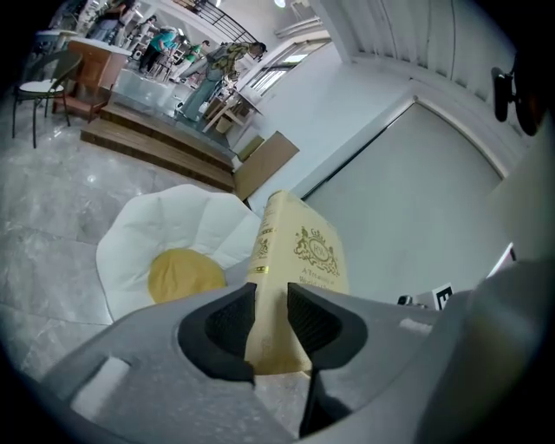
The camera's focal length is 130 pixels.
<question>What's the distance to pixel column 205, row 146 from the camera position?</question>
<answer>1.54 m</answer>
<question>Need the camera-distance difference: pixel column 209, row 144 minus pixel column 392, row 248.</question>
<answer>0.78 m</answer>
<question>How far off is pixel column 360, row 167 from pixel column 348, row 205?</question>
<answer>0.43 m</answer>
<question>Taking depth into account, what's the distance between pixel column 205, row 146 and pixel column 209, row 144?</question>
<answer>0.14 m</answer>
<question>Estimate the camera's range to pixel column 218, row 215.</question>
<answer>0.71 m</answer>
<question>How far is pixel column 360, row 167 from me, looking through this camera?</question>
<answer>1.18 m</answer>
